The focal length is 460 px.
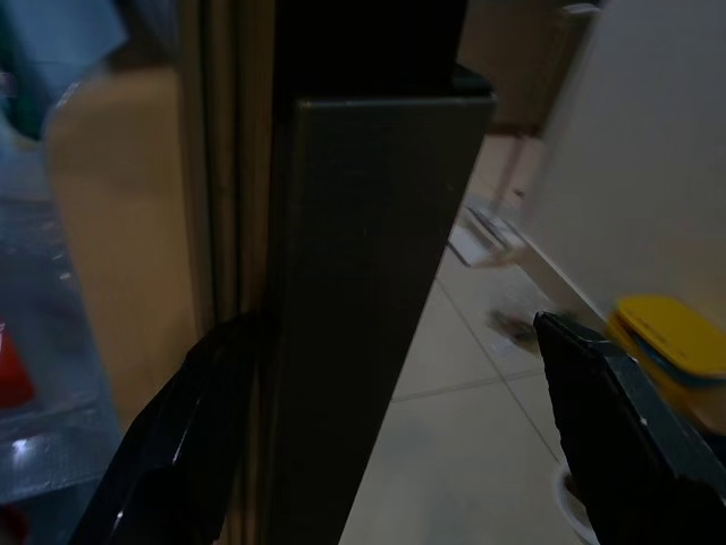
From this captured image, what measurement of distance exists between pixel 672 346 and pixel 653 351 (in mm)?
32

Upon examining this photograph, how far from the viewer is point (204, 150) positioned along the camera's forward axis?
0.266ft

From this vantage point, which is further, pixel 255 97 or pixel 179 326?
pixel 179 326

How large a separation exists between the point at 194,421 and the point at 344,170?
0.151ft

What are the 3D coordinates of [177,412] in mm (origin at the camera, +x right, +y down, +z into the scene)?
(-29, 22, 71)

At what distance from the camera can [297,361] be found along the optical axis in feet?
0.34

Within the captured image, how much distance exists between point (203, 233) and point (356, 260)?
3.1 centimetres

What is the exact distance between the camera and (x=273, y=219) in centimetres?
8.5

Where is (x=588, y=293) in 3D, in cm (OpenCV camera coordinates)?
(56.4, 5.8, 117.2)

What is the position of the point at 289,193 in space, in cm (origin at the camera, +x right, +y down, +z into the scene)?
(-1.3, -1.3, 7.6)

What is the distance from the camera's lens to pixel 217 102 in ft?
0.25

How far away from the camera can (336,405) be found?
0.387 ft

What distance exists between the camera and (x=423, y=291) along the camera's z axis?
0.329ft

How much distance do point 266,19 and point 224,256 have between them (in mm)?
46

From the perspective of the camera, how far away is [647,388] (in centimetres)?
7.6

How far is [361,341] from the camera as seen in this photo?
0.345 feet

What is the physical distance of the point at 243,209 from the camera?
0.09 metres

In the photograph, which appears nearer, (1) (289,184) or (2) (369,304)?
(1) (289,184)

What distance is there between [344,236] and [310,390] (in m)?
0.04

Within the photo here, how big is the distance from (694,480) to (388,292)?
0.06 meters

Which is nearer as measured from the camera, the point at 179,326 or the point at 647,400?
the point at 647,400
